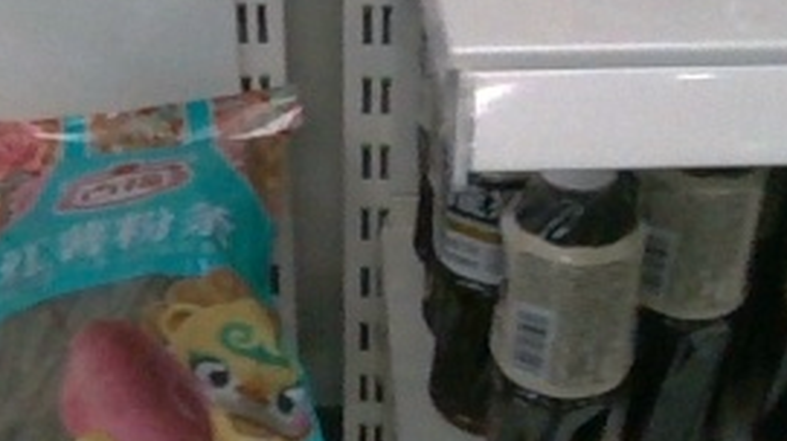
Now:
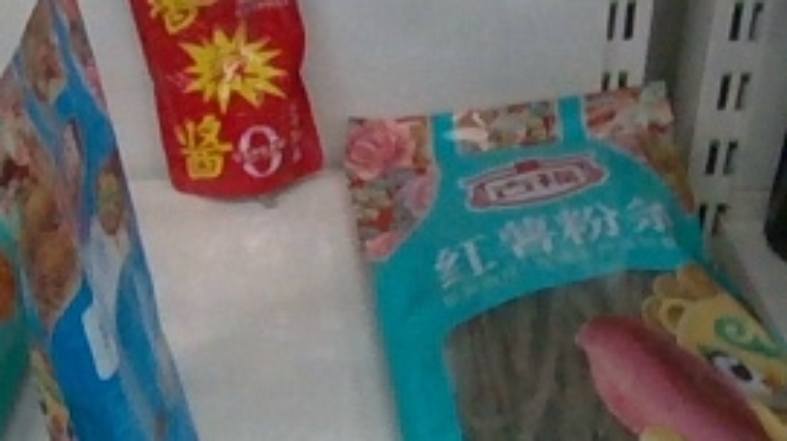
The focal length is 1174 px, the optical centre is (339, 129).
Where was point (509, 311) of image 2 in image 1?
[34, 315]
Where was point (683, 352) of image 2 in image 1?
[169, 357]
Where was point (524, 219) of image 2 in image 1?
[89, 222]
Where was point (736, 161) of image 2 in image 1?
[390, 165]
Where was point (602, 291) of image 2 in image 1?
[120, 295]
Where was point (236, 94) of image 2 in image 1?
out of view
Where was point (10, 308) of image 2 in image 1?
out of view
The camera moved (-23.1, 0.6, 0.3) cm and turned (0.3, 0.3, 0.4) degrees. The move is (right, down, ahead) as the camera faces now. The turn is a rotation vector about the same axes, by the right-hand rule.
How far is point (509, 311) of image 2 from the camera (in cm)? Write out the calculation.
In image 1: (34, 315)
Lens distortion: small
Corrected for the turn = (34, 315) rotated by (-0.3, -0.3, -0.4) degrees = (28, 324)
Disparity in x = 28 - 509 = -481 px
Pixels from centre = 28 - 339 = -311 px
Depth = (focal length * move right - pixels from centre * move ahead) / disparity = (1174 * (-23.1) - (-311) * 0.3) / (-481) = (-27119.4 - (-93.3)) / (-481) = -27026.1 / (-481) = 56.2 cm
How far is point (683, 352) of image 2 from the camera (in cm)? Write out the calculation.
In image 1: (169, 357)
Lens distortion: small
Corrected for the turn = (169, 357) rotated by (-0.3, -0.3, -0.4) degrees = (164, 365)
Disparity in x = 164 - 683 = -519 px
Pixels from centre = 164 - 339 = -175 px
Depth = (focal length * move right - pixels from centre * move ahead) / disparity = (1174 * (-23.1) - (-175) * 0.3) / (-519) = (-27119.4 - (-52.5)) / (-519) = -27066.9 / (-519) = 52.2 cm
